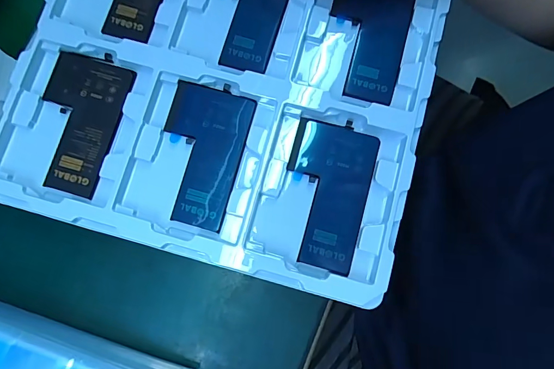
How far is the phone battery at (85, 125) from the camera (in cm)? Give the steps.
Opposite edges: (97, 58), (51, 188)
Actual size ≈ 11.0 cm
Apparent size = √((97 − 51)² + (188 − 58)²) = 138 px
Focal length ≈ 380 px
Distance = focal length × actual size ÷ apparent size = 380 × 11.0 ÷ 138 = 30.3 cm
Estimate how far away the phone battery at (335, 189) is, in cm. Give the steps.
Opposite edges: (340, 125), (307, 265)
Actual size ≈ 11.0 cm
Apparent size = √((340 − 307)² + (265 − 125)²) = 144 px
Distance = focal length × actual size ÷ apparent size = 380 × 11.0 ÷ 144 = 29.0 cm
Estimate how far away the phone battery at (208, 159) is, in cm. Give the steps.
Opposite edges: (218, 89), (178, 222)
Actual size ≈ 10.9 cm
Apparent size = √((218 − 178)² + (222 − 89)²) = 139 px
Distance = focal length × actual size ÷ apparent size = 380 × 10.9 ÷ 139 = 29.8 cm
